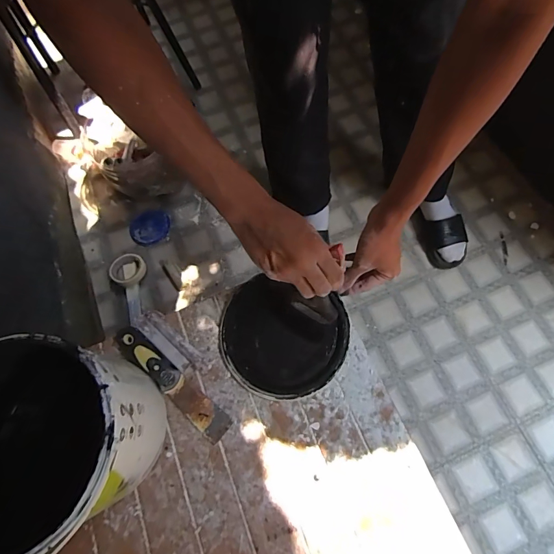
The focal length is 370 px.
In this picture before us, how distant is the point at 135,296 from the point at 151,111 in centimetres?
81.7

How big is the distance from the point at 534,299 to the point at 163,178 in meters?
1.10

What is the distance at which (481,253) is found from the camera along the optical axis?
1.04 meters

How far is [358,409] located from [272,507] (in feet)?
0.51

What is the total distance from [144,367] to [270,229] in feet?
0.89

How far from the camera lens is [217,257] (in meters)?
1.11

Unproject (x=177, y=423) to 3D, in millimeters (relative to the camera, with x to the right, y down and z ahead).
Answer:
(-130, 189, 525)

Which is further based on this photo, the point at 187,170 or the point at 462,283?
the point at 462,283

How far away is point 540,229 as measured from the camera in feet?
3.41

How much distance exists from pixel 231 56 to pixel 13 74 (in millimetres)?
751

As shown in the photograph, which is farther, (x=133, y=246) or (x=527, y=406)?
(x=133, y=246)

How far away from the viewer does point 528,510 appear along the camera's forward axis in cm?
86.4

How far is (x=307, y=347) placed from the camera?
0.54 m

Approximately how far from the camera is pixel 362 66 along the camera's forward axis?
1.30 metres

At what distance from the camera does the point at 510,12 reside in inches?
10.85

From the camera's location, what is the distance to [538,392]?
929mm

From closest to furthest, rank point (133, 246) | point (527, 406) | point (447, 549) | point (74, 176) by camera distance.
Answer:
point (447, 549) < point (527, 406) < point (133, 246) < point (74, 176)

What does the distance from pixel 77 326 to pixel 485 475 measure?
3.371 feet

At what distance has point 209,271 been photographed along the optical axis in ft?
3.57

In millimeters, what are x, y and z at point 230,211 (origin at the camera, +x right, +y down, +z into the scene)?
(-48, -70, 387)

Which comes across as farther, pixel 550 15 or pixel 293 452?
pixel 293 452

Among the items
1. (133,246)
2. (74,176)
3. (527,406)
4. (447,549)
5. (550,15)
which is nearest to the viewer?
(550,15)

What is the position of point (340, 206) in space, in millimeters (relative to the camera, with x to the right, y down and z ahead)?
(197, -221, 1119)
